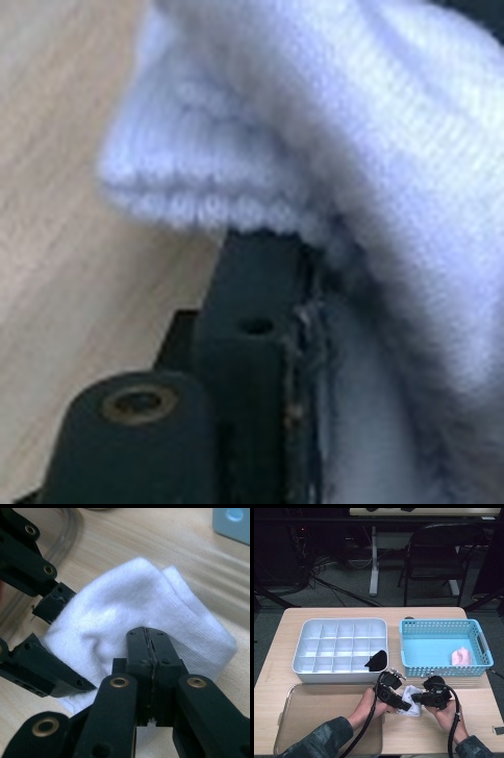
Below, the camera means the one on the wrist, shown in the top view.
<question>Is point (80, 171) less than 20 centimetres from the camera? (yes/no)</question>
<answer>Yes.</answer>
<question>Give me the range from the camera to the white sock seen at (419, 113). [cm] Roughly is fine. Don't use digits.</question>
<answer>Seven centimetres.</answer>
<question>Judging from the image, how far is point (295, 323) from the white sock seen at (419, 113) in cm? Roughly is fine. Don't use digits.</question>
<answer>Two centimetres.</answer>
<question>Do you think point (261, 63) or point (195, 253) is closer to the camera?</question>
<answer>Point (261, 63).</answer>
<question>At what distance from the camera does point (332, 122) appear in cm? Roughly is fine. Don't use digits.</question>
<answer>Seven centimetres.</answer>
